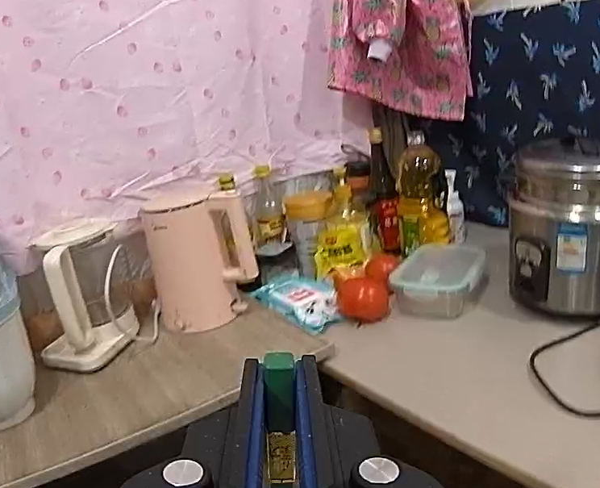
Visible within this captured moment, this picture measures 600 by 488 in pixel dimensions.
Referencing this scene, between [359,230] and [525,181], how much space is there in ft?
1.119

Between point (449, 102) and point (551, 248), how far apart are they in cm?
49.9

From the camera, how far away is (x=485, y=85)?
104.2 cm

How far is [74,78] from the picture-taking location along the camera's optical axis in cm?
81.2

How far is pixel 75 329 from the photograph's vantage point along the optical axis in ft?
2.435

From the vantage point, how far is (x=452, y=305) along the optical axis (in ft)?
2.657

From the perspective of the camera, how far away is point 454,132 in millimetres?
1196

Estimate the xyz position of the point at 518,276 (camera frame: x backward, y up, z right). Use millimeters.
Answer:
(-775, -52, 362)

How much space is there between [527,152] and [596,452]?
48.3cm

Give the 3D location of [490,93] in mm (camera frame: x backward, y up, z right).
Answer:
(-1042, 339, 433)

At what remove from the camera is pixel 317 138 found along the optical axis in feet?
3.865

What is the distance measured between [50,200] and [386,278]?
0.625m

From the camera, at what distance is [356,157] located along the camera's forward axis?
3.794 ft

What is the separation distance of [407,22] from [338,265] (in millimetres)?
557

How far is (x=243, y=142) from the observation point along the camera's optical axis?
1060 mm

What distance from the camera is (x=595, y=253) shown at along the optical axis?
667 mm

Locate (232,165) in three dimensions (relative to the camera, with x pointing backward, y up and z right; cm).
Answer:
(-105.3, 16.7, -14.3)

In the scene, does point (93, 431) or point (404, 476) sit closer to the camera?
point (404, 476)

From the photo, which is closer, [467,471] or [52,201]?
[467,471]

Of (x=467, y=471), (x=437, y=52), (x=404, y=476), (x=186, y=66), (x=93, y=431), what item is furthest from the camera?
(x=437, y=52)

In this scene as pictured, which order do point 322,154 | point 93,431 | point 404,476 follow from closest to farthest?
point 404,476, point 93,431, point 322,154

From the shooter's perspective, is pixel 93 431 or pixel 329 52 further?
pixel 329 52

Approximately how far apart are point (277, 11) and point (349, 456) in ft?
3.707
